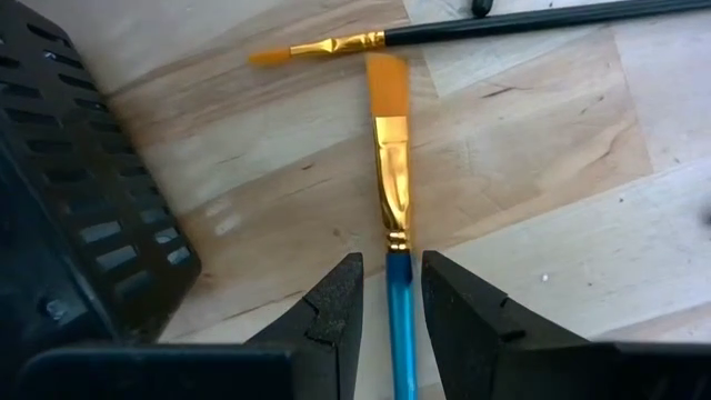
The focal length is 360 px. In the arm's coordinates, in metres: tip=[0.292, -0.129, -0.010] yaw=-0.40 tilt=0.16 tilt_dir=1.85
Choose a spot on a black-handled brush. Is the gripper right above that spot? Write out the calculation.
Black-handled brush: pixel (466, 26)
Going straight down, the gripper lands at: (392, 265)
Gap right in the image ≈ 0.018 m
Gap up in the image ≈ 0.067 m
Image right, in the arm's axes = (cos(yaw), sin(yaw)) = (cos(-0.40), sin(-0.40)) = (0.921, -0.389)
Image up, in the arm's axes = (-sin(yaw), cos(yaw)) = (0.389, 0.921)
Move = gap right × image right + gap up × image up = 0.018 × (0.921, -0.389) + 0.067 × (0.389, 0.921) = (0.043, 0.055) m
Goal = tip + move = (0.292, -0.129) + (0.043, 0.055) = (0.335, -0.074) m
Distance to move = √(0.043² + 0.055²) = 0.070 m
Lined up (within 0.02 m)? 0.070 ≥ 0.02, so no
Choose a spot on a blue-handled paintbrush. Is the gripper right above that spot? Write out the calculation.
Blue-handled paintbrush: pixel (389, 177)
Going straight down, the gripper lands at: (392, 265)
Gap right in the image ≈ -0.002 m
Gap up in the image ≈ 0.027 m
Image right, in the arm's axes = (cos(yaw), sin(yaw)) = (cos(-0.40), sin(-0.40)) = (0.921, -0.389)
Image up, in the arm's axes = (-sin(yaw), cos(yaw)) = (0.389, 0.921)
Move = gap right × image right + gap up × image up = -0.002 × (0.921, -0.389) + 0.027 × (0.389, 0.921) = (0.009, 0.026) m
Goal = tip + move = (0.292, -0.129) + (0.009, 0.026) = (0.301, -0.103) m
Distance to move = √(0.009² + 0.026²) = 0.028 m
Lined up (within 0.02 m)? 0.028 ≥ 0.02, so no
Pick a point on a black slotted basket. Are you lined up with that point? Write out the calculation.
Black slotted basket: pixel (78, 190)
Going straight down, the gripper lands at: (392, 265)
Gap right in the image ≈ -0.071 m
Gap up in the image ≈ 0.029 m
Image right, in the arm's axes = (cos(yaw), sin(yaw)) = (cos(-0.40), sin(-0.40)) = (0.921, -0.389)
Image up, in the arm's axes = (-sin(yaw), cos(yaw)) = (0.389, 0.921)
Move = gap right × image right + gap up × image up = -0.071 × (0.921, -0.389) + 0.029 × (0.389, 0.921) = (-0.054, 0.054) m
Goal = tip + move = (0.292, -0.129) + (-0.054, 0.054) = (0.238, -0.075) m
Distance to move = √((-0.054)² + 0.054²) = 0.076 m
Lined up (within 0.02 m)? 0.076 ≥ 0.02, so no
